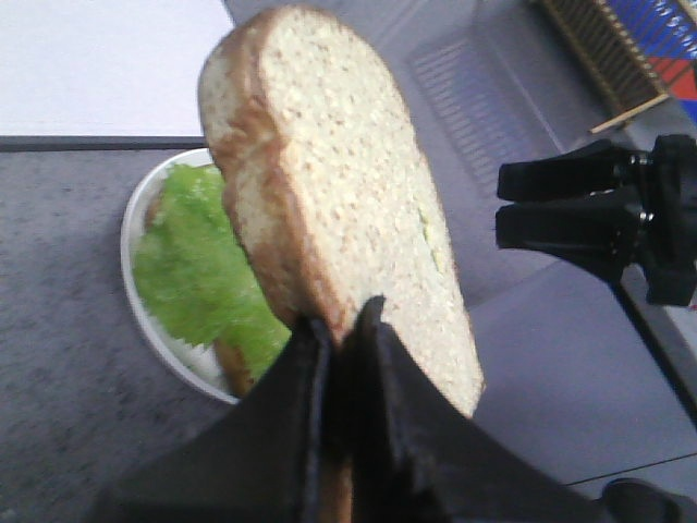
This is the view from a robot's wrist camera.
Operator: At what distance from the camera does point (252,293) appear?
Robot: About 31.0 cm.
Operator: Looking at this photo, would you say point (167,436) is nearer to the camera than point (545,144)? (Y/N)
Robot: Y.
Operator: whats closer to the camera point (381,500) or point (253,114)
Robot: Point (381,500).
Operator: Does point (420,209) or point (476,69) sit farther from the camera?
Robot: Point (476,69).
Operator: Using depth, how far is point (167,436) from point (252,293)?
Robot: About 8.6 cm.
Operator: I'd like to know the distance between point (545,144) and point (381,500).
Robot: About 94.1 cm.
